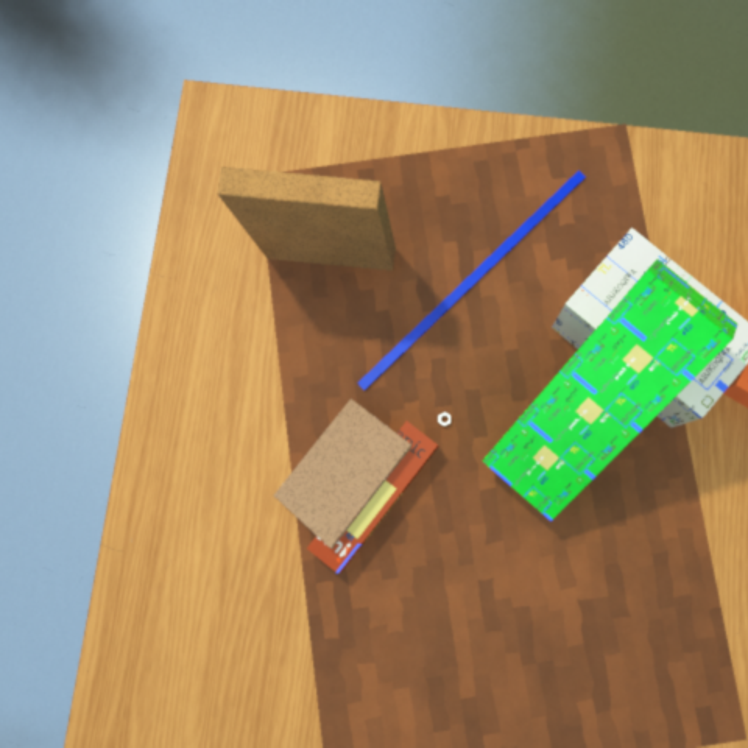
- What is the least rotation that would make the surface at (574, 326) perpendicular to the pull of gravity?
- about 90 degrees
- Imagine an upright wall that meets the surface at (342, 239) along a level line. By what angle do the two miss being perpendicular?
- about 90 degrees
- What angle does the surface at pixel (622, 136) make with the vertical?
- about 89 degrees
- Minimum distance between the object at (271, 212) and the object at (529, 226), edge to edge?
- about 50 millimeters
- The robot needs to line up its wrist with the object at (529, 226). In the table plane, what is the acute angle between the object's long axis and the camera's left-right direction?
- about 44 degrees
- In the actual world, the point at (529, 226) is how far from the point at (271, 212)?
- about 228 millimeters
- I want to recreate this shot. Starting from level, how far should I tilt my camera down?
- about 79 degrees
